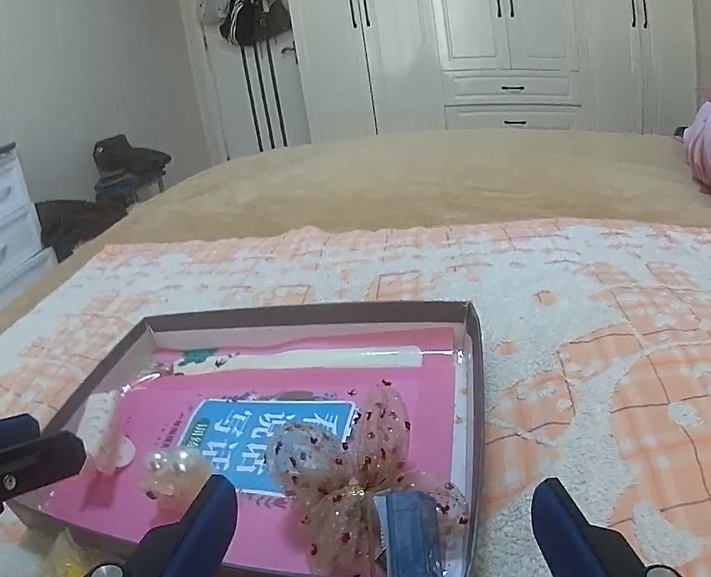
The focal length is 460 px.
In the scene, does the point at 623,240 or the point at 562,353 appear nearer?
the point at 562,353

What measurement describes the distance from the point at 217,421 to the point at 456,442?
167mm

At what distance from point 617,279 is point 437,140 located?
3.405 feet

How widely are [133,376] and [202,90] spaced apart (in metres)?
3.325

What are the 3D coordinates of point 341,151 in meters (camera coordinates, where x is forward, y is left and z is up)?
(1.374, 0.047, 0.428)

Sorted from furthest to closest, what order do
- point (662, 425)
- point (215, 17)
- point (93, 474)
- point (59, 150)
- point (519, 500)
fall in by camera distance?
point (215, 17) > point (59, 150) > point (93, 474) > point (662, 425) > point (519, 500)

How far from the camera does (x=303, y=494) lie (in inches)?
8.27

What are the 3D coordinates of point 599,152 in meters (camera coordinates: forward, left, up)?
(1.066, -0.640, 0.391)

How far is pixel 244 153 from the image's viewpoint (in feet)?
10.865

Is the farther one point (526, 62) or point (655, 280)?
point (526, 62)

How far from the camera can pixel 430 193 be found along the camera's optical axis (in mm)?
770

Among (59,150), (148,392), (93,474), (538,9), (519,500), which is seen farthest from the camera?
(538,9)

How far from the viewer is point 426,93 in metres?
2.416

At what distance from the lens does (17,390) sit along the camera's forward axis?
0.391 m

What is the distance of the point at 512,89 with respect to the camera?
229.8 cm

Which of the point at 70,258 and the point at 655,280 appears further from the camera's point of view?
the point at 70,258

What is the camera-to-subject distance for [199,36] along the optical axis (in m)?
2.925

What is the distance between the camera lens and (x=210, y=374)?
364mm

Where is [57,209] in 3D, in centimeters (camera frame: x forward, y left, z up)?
(152.0, 117.7, 36.2)

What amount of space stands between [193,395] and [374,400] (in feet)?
0.553

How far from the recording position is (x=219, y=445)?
0.926 feet

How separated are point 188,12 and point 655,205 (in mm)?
3441

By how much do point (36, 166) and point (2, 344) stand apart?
1.756m
